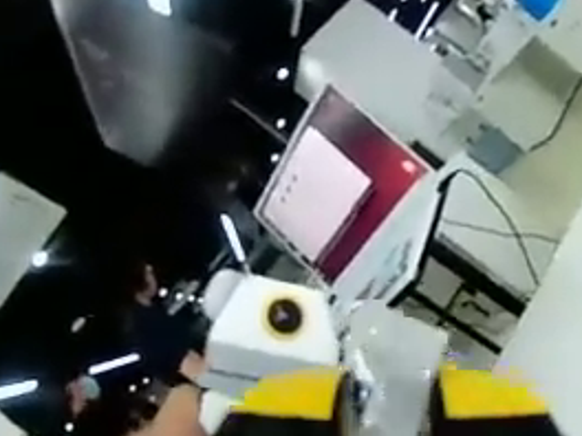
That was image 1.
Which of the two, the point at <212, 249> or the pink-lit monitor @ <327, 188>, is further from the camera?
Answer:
point at <212, 249>
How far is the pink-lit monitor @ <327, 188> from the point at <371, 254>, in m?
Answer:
0.16
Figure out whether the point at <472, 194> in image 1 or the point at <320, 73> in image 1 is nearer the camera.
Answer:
point at <472, 194> in image 1
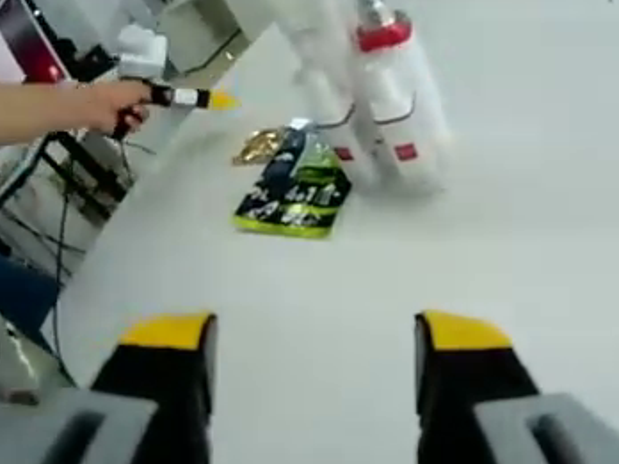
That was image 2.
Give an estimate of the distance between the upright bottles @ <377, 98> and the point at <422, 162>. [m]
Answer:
0.06
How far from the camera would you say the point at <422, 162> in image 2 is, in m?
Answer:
0.25
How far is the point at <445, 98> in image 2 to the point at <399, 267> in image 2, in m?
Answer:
0.19
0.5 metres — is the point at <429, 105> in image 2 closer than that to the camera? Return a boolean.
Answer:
true
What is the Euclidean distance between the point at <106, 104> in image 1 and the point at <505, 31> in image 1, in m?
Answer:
3.35
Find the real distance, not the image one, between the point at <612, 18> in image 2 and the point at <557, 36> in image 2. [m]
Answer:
0.09
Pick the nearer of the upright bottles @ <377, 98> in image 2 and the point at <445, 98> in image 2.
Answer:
upright bottles @ <377, 98> in image 2
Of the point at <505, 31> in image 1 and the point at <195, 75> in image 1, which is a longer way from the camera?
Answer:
point at <505, 31> in image 1
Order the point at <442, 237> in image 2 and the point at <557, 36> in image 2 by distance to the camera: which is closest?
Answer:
point at <442, 237> in image 2
